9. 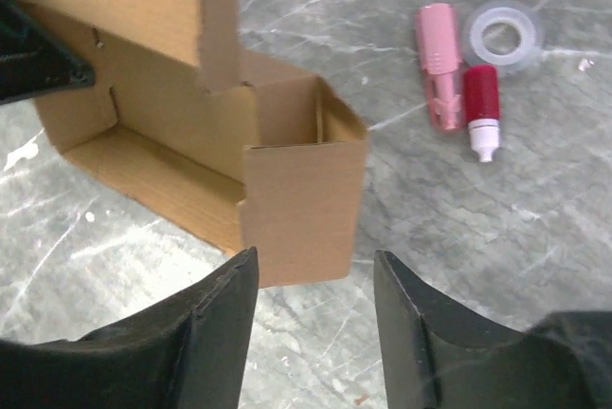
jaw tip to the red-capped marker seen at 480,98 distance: 16.6 centimeters
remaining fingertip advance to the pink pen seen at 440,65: 15.7 centimeters
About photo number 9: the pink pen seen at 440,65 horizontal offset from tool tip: right by 7.4 centimeters
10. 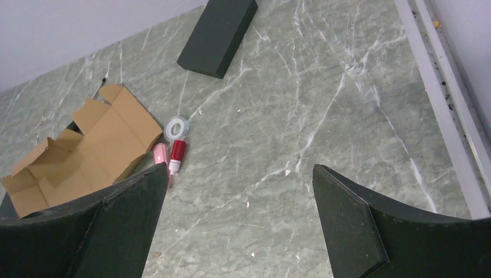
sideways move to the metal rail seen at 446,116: right by 24.7 centimeters
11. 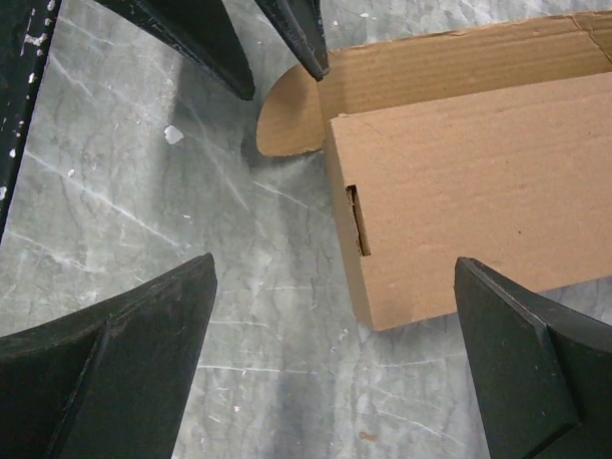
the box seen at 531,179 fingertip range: 10.1 centimeters
